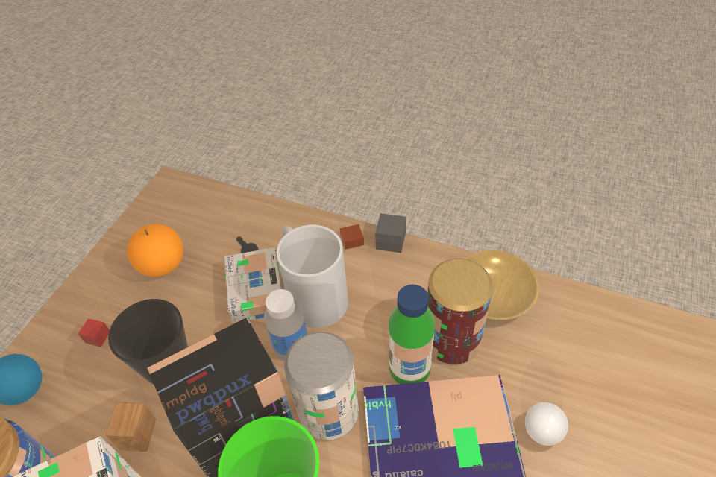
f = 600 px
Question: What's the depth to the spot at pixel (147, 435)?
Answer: 645 millimetres, roughly.

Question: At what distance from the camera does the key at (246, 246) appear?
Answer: I'd say 816 millimetres.

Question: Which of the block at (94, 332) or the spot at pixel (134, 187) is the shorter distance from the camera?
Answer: the block at (94, 332)

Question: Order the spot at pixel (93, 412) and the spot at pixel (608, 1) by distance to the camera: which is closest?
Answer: The spot at pixel (93, 412) is nearer.

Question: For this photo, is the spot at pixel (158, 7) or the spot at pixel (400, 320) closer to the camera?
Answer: Closer: the spot at pixel (400, 320)

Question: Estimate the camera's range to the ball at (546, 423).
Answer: I'd say 604 millimetres.

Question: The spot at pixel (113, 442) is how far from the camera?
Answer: Estimated at 628 millimetres.

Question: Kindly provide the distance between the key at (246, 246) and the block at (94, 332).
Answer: Close to 216 millimetres.

